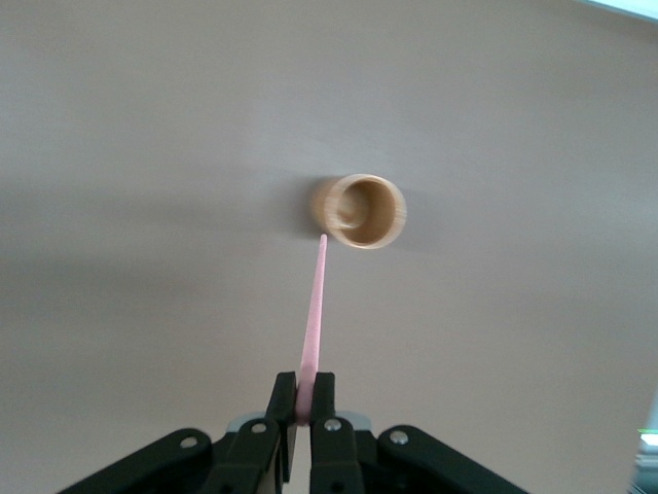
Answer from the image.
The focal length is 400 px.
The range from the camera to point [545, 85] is 55.2 cm.
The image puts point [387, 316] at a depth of 57.6 cm.
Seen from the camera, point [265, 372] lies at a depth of 56.2 cm.
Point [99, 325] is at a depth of 51.3 cm.
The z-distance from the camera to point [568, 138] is 57.2 cm.
